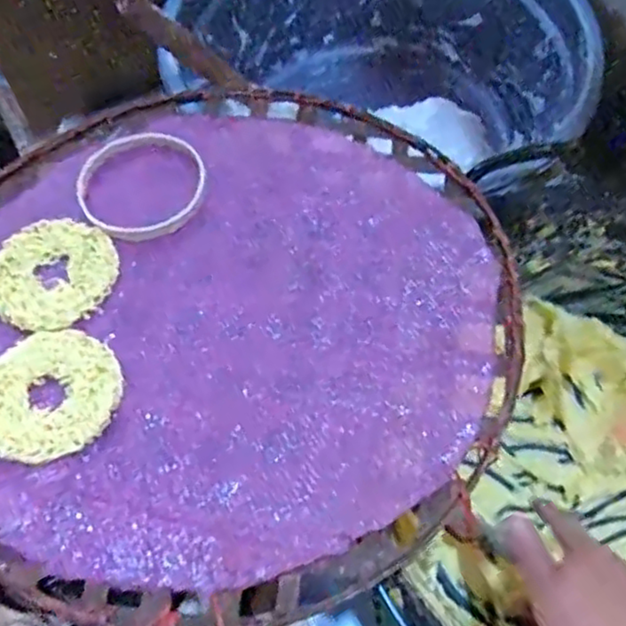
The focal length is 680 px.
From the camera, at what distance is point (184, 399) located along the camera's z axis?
41.6 cm

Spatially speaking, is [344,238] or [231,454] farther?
[344,238]

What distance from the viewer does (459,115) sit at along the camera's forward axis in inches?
28.22

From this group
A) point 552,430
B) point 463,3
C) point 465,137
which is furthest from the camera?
point 463,3

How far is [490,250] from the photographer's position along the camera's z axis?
18.01 inches

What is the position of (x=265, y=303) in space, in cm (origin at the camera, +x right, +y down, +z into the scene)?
(-3.1, -0.7, 45.0)

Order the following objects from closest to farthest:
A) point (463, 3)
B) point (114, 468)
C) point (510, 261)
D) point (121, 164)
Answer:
point (114, 468)
point (510, 261)
point (121, 164)
point (463, 3)

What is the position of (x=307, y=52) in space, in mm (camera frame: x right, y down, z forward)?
(-7, -326, 838)

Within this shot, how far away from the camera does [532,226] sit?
0.562 meters

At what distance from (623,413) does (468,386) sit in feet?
0.865

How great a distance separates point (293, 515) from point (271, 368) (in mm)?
93

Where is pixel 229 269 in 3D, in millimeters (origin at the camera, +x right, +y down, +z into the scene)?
(-56, -30, 463)

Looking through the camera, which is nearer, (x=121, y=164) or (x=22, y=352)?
(x=22, y=352)

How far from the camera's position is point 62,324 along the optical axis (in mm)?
437

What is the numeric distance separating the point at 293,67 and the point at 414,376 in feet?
1.828

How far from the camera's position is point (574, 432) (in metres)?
0.608

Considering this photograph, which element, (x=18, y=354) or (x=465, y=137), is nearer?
(x=18, y=354)

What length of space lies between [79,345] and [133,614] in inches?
6.27

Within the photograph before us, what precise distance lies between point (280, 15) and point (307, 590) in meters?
0.664

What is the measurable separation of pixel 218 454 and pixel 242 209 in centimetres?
17.7

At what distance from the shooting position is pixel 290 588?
35.8 centimetres

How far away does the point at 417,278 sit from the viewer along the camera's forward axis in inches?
17.73

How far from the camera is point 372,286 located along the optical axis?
451 millimetres
